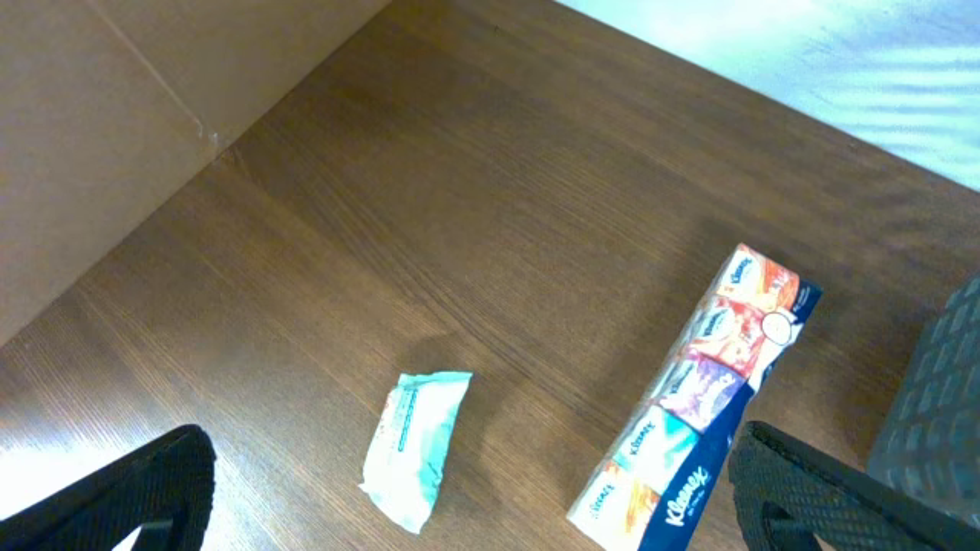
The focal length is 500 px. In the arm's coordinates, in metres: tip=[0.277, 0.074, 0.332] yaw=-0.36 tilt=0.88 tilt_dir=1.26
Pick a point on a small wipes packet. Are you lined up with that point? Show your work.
Small wipes packet: pixel (409, 443)
Going straight down, the gripper lands at: (514, 490)
Offset right in the image: about -0.081 m
Offset up in the image: about 0.033 m
Image right, in the arm's axes = (cos(yaw), sin(yaw)) = (cos(-0.36), sin(-0.36)) = (0.936, -0.352)
Image up, in the arm's axes = (-sin(yaw), cos(yaw)) = (0.352, 0.936)
Move = offset right * image right + offset up * image up = -0.081 * (0.936, -0.352) + 0.033 * (0.352, 0.936) = (-0.064, 0.059) m
New position = tip + move = (0.277, 0.074) + (-0.064, 0.059) = (0.213, 0.133) m
Length of the move = sqrt((-0.064)^2 + 0.059^2) = 0.087 m
Lined up (within 0.02 m)? 0.087 >= 0.02, so no
